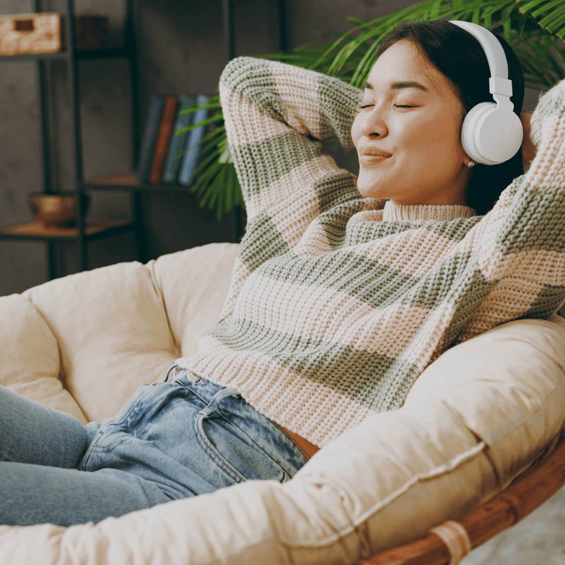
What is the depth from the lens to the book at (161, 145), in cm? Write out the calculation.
Edge pixels: (172, 95), (154, 185)
Actual size across the line of sight ≈ 25.4 cm
Size in the image = √((172 − 154)² + (185 − 95)²) = 92 px
Focal length ≈ 890 px
Depth = focal length × actual size / size in the image = 890 × 25.4 / 92 = 245.7 cm
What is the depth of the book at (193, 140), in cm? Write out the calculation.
Edge pixels: (205, 95), (183, 186)
Actual size across the line of sight ≈ 25.4 cm
Size in the image = √((205 − 183)² + (186 − 95)²) = 94 px
Depth = focal length × actual size / size in the image = 890 × 25.4 / 94 = 240.5 cm
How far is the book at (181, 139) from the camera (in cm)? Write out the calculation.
Edge pixels: (188, 95), (169, 183)
Actual size across the line of sight ≈ 24.8 cm
Size in the image = √((188 − 169)² + (183 − 95)²) = 90 px
Depth = focal length × actual size / size in the image = 890 × 24.8 / 90 = 245.2 cm
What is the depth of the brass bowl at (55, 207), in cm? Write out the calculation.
Edge pixels: (29, 204), (90, 204)
Actual size across the line of sight ≈ 18.2 cm
Size in the image = 90 − 29 = 61 px
Depth = focal length × actual size / size in the image = 890 × 18.2 / 61 = 265.5 cm
